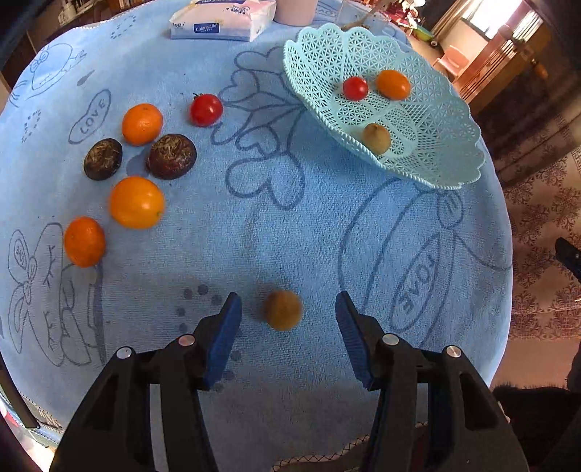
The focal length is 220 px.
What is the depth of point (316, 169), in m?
0.172
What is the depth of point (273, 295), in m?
0.140
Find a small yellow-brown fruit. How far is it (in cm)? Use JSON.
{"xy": [376, 136], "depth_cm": 16.4}
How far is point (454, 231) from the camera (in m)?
0.176
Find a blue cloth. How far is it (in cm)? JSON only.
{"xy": [273, 207], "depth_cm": 16.0}
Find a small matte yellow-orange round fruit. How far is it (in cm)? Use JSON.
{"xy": [283, 305], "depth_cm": 13.4}
